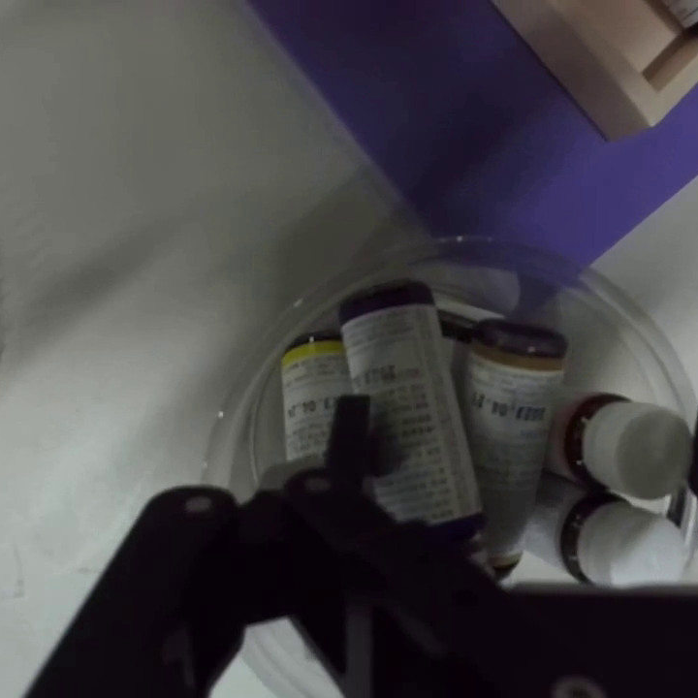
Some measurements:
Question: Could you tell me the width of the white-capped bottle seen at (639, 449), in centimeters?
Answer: That'd be about 2cm.

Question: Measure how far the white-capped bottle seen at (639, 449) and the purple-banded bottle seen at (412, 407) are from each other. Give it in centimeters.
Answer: 5cm or so.

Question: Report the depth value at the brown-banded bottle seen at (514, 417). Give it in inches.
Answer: 7in from the camera.

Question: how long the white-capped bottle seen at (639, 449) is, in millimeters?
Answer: It's about 33mm long.

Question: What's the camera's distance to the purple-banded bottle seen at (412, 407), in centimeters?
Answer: 16cm, roughly.

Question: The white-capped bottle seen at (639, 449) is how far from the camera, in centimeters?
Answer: The camera is 16cm from the white-capped bottle seen at (639, 449).

